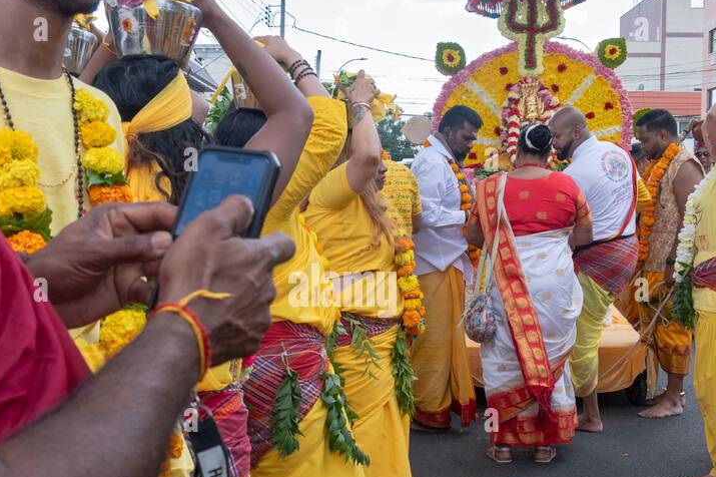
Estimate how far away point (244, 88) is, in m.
3.791
